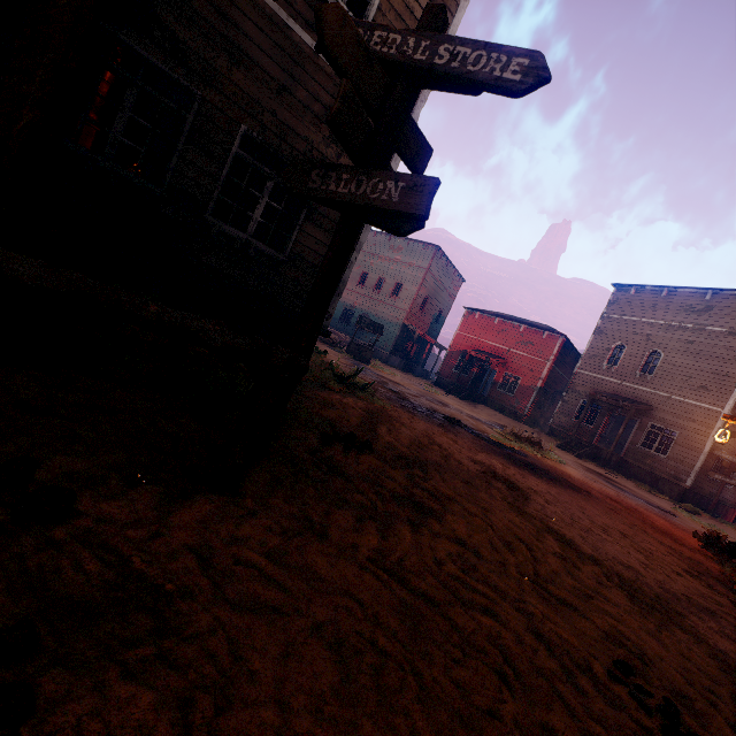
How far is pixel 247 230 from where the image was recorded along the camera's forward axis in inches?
239

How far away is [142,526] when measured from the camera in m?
1.64

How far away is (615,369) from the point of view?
73.9 feet

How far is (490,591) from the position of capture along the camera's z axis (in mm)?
2391

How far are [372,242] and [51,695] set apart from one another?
36.9 metres

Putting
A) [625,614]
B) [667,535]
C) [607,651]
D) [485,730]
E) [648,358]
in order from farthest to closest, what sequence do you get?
1. [648,358]
2. [667,535]
3. [625,614]
4. [607,651]
5. [485,730]

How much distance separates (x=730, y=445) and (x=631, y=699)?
79.2 feet

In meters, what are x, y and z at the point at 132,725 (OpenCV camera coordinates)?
(-0.61, 0.93, 0.95)

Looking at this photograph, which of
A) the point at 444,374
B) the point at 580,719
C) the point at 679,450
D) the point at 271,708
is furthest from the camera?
the point at 444,374

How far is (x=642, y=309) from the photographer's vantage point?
22422 mm

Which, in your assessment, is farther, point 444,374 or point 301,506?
point 444,374

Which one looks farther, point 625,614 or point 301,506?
point 625,614

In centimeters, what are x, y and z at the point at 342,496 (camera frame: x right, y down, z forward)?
(-20, 98, 281)

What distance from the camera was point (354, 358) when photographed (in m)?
20.8

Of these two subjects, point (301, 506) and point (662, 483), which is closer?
point (301, 506)

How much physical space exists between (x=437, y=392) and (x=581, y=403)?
444 inches

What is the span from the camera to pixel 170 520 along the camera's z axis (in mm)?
1738

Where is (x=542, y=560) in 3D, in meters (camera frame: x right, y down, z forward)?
(1.57, 1.73, 3.31)

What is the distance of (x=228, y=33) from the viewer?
5117mm

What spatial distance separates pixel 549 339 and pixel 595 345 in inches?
119

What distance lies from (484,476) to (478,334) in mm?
25788

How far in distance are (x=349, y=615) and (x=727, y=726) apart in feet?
7.48

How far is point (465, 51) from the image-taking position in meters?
2.30
